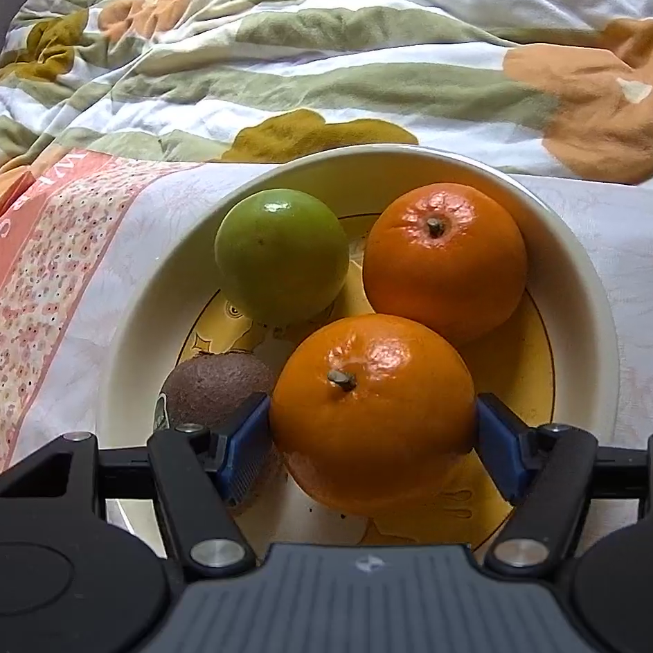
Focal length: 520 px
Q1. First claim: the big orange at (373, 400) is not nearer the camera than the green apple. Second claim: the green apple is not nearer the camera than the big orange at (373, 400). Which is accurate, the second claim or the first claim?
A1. the second claim

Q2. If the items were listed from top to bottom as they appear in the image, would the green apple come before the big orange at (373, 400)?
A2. yes

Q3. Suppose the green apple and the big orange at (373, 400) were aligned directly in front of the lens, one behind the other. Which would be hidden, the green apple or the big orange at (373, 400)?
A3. the green apple

